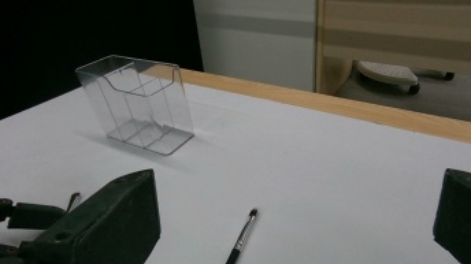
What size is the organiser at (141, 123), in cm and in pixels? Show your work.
Physical size ≈ 14.3 cm
Edge pixels: (122, 56), (159, 152)
Apparent size = √((159 − 122)² + (152 − 56)²) = 103 px
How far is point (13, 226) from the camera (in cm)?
27.1
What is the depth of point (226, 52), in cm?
170.8
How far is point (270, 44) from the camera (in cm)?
156.5
